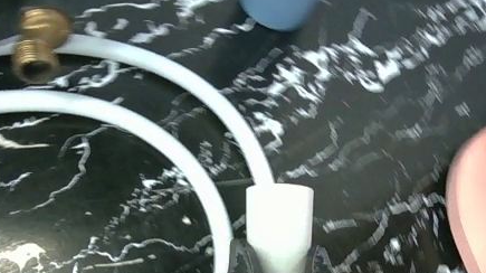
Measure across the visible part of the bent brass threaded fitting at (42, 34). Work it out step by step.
True size ≈ 4.4 cm
Endpoints: (32, 83), (49, 8)
Apparent size = sqrt((49 - 32)^2 + (83 - 8)^2) = 77 px
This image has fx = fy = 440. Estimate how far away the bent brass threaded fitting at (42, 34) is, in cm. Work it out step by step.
Depth = focal length * true size / apparent size = 440 * 4.4 / 77 = 25.1 cm
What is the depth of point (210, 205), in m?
0.303
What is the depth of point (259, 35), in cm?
37.6
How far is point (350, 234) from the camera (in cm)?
33.9
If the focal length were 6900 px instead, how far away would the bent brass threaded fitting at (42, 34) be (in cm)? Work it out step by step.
Depth = focal length * true size / apparent size = 6900 * 4.4 / 77 = 394.3 cm
